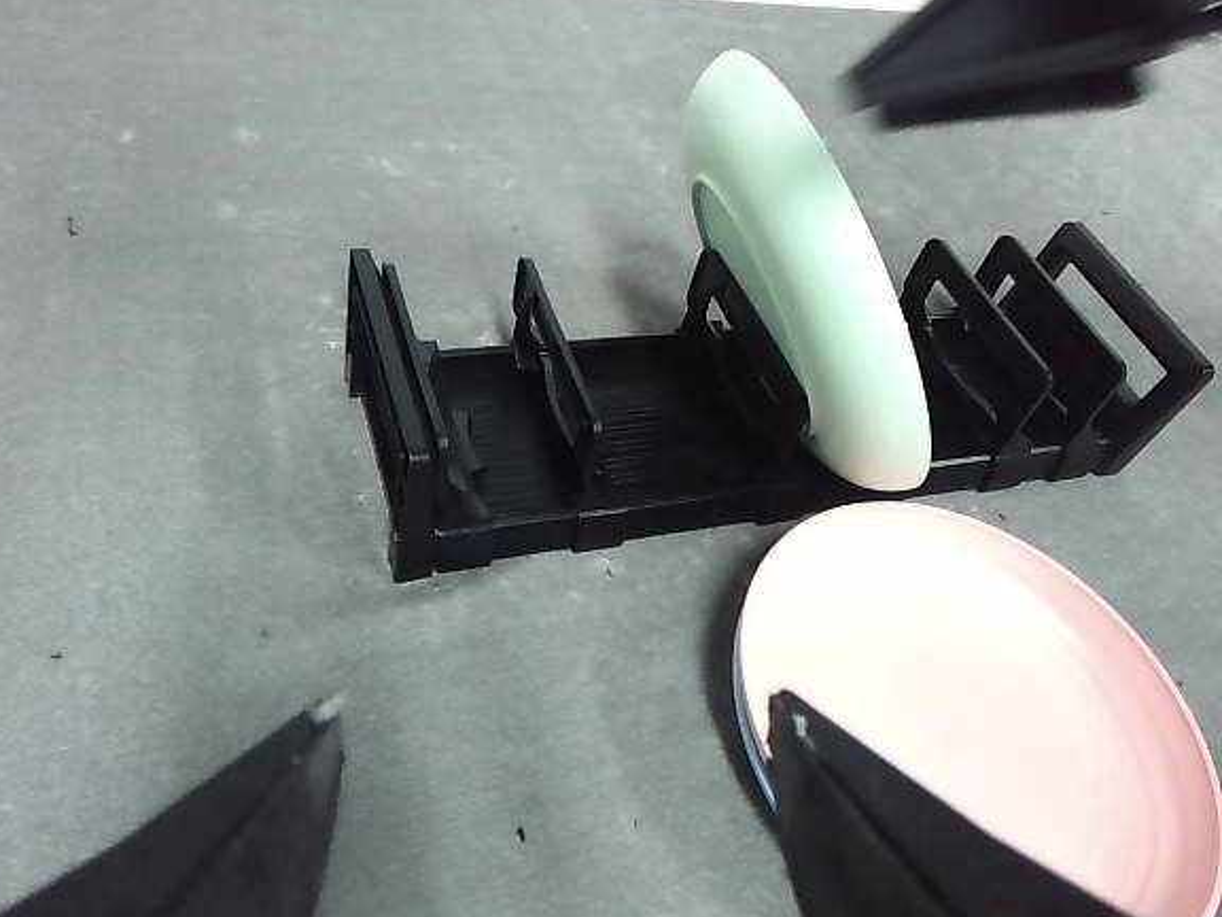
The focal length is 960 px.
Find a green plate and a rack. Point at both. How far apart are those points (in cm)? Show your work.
Green plate: pixel (807, 270), depth ≈ 34.1 cm
Rack: pixel (586, 431), depth ≈ 38.6 cm
Offset in the image plane ≈ 9.4 cm
Depth offset = 38.6 − 34.1 = 4.5 cm
Distance = √(offset in the image plane² + depth offset²) = √(9.4² + 4.5²) = 10.4 cm
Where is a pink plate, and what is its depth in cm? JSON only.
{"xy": [981, 695], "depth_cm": 41.2}
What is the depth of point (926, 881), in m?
0.079
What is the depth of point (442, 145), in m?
0.596
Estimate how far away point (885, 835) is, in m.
0.086
